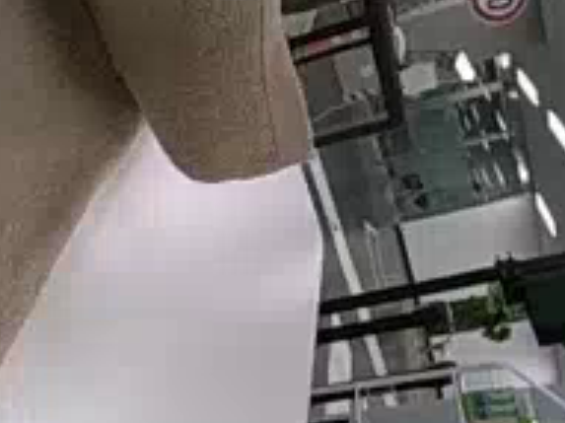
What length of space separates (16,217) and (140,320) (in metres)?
0.127

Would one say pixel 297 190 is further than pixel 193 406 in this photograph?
Yes

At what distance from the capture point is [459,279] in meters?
2.147

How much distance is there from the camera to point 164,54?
0.888 ft

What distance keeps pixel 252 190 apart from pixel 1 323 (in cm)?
44.4

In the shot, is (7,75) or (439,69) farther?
(439,69)

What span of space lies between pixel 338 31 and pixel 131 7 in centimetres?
173.6

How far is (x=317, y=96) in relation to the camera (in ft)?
20.219

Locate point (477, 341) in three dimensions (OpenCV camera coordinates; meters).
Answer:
(3.085, 2.083, 10.341)

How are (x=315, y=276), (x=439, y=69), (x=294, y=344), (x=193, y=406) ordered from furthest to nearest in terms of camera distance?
1. (x=439, y=69)
2. (x=315, y=276)
3. (x=294, y=344)
4. (x=193, y=406)

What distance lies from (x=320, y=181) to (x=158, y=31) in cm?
558.8

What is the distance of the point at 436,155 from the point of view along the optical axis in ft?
31.096

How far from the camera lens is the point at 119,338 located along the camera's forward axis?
1.103 feet

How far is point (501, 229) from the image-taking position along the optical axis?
9853 millimetres

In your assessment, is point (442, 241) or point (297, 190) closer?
point (297, 190)

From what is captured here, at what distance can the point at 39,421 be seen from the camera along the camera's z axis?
0.845ft

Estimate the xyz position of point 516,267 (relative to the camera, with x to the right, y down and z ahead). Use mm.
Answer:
(737, 182, 2087)

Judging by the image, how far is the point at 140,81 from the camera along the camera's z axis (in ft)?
0.945

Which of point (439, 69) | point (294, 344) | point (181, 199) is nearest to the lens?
point (181, 199)

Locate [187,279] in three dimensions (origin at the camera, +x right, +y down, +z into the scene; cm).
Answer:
(-6.7, 4.8, 44.4)

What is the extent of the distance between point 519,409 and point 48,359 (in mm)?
1694

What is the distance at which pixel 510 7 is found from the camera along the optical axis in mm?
5336

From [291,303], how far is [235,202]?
0.160m
